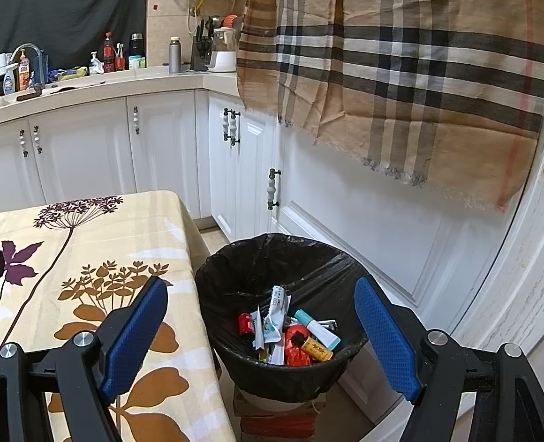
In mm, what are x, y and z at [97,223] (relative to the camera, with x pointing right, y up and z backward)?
(-266, -7, -385)

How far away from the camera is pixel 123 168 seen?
3.662ft

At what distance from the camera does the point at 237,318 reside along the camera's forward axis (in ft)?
1.54

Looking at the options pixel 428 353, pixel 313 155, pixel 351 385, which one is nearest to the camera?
pixel 428 353

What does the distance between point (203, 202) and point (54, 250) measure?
108.9cm

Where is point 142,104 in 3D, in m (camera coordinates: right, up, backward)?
(-0.525, 0.471, -1.024)

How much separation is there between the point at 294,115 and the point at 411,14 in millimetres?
308

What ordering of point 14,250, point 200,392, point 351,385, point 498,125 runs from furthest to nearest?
point 351,385, point 14,250, point 498,125, point 200,392

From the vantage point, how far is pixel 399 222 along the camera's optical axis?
44.4 centimetres

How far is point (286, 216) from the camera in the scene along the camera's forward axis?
30.15 inches

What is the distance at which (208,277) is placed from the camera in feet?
1.46

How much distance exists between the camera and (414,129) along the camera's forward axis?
32.8 centimetres

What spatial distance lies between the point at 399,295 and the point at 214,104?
98.6 cm

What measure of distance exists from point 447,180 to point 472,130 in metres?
0.07

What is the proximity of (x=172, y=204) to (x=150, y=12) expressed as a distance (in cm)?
149.8

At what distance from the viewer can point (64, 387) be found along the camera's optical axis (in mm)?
49

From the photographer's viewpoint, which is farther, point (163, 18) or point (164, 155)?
point (163, 18)

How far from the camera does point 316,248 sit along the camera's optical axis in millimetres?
509

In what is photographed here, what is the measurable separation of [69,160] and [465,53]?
4.240ft

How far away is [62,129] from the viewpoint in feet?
2.92

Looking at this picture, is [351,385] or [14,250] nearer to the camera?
[14,250]

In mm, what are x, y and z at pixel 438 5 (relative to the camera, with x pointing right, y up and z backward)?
(201, 249, -226)

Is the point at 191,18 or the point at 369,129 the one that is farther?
the point at 191,18
